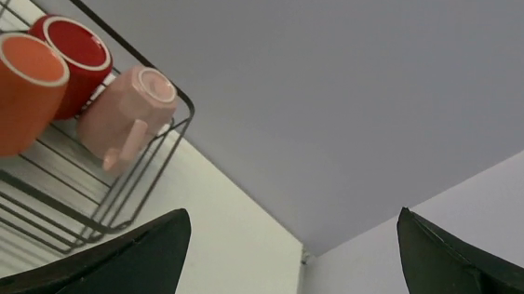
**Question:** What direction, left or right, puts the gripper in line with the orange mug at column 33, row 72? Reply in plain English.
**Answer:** Relative to the end effector, the orange mug at column 33, row 72 falls on the left.

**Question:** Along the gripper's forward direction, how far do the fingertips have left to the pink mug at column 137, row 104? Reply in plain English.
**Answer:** Only counting the approach direction, the pink mug at column 137, row 104 is forward of the fingertip plane by 0.235 m.

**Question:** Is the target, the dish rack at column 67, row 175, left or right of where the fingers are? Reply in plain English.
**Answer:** Relative to the gripper, the dish rack is on the left.

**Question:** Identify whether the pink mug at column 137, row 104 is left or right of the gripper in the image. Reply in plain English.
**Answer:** To line up with the pink mug at column 137, row 104, the gripper must shift left.

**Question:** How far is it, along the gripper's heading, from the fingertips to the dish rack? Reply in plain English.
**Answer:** The dish rack lies ahead of the gripper tips, along the gripper axis, by 0.189 m.

